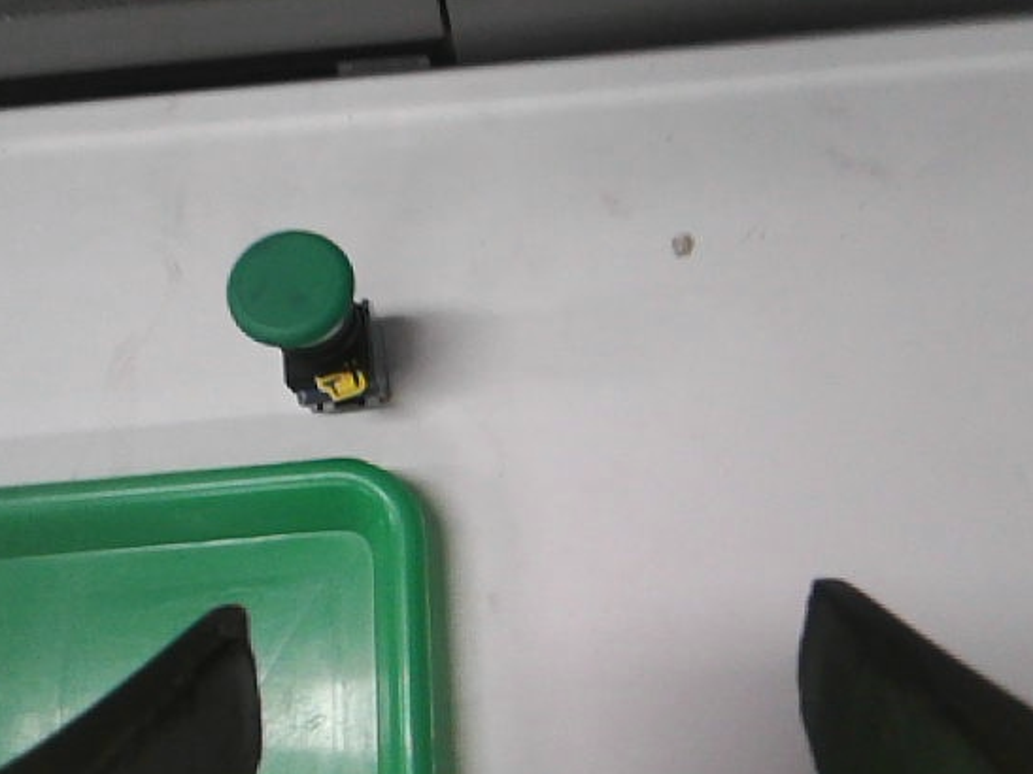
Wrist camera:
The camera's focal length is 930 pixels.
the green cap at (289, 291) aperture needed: 0.037 m
